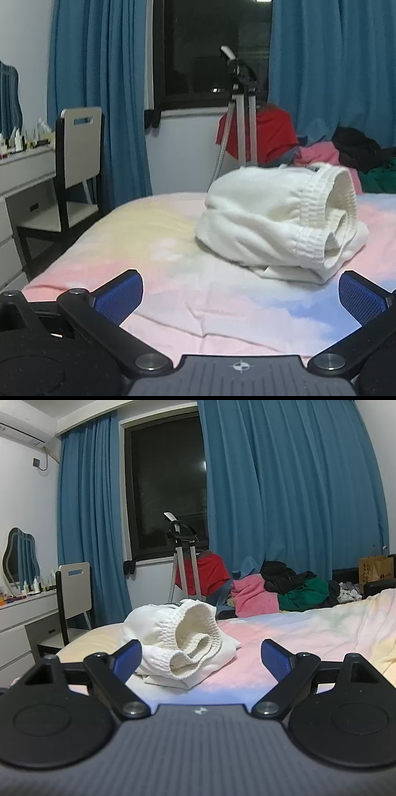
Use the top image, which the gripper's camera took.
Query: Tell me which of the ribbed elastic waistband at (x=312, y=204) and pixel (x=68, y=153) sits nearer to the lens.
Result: ribbed elastic waistband at (x=312, y=204)
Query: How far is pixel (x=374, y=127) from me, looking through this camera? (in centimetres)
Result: 163
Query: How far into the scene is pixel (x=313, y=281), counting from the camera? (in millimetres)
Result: 451
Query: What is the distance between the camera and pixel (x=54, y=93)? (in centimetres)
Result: 196
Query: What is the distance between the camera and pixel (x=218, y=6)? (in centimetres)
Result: 176
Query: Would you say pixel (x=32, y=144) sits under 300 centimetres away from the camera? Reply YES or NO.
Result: YES
